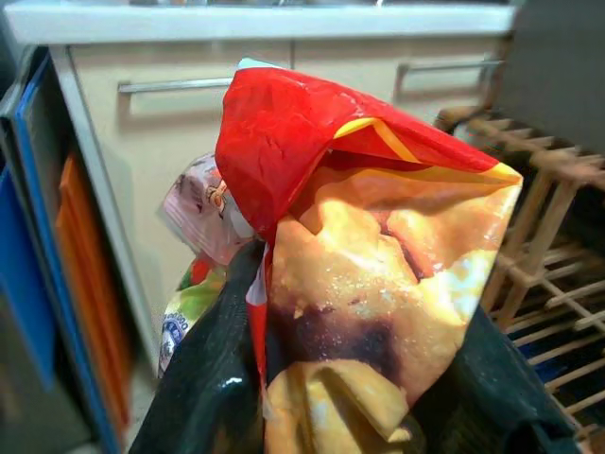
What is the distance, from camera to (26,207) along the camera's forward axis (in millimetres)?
445

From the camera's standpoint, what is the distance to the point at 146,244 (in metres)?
0.646

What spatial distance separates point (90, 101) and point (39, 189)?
13.7cm

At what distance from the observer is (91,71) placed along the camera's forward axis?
0.475 metres

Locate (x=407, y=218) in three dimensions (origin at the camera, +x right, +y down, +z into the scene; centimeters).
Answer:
(1.7, -0.1, 6.3)

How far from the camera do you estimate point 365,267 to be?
59 mm

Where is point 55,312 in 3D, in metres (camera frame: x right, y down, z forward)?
(-0.346, 0.119, 0.530)

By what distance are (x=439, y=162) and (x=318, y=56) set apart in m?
0.572

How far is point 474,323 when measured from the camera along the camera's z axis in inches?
2.34

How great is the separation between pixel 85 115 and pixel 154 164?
10.9 cm

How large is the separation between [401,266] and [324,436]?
0.028 m

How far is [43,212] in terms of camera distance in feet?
1.443

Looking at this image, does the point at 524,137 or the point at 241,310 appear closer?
the point at 241,310

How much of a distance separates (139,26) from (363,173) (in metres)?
0.505

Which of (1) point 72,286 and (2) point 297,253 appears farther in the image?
(1) point 72,286

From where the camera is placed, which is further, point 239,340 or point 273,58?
point 273,58

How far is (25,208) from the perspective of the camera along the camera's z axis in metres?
0.448

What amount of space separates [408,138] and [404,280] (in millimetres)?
23

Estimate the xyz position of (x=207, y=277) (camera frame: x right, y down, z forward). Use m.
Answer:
(-0.030, 0.016, 0.119)

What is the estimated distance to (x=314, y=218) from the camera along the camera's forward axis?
62 millimetres

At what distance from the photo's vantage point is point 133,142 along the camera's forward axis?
54.3 centimetres
